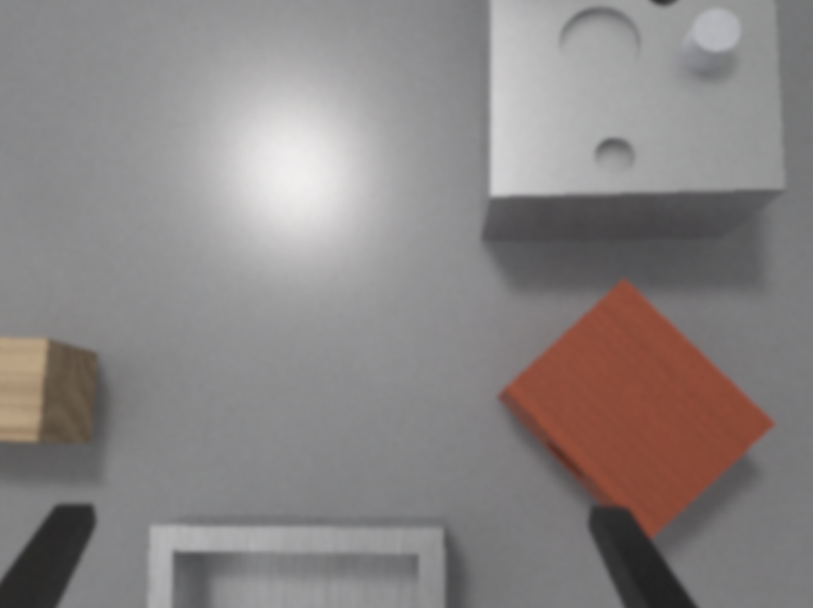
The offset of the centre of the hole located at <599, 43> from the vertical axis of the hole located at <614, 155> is 3.7 centimetres.
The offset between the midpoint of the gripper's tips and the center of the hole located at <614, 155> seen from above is 12.5 centimetres.
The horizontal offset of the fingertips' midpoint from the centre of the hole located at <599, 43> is 15.5 centimetres.
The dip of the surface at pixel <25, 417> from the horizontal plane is 1 deg.
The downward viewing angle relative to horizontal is 78 deg.
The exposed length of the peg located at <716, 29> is 1.0 centimetres.
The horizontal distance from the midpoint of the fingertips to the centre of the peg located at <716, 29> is 16.8 centimetres.
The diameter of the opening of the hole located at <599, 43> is 2.5 centimetres.
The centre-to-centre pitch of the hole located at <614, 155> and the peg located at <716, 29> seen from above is 4.3 centimetres.
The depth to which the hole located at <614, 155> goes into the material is 0.5 centimetres.
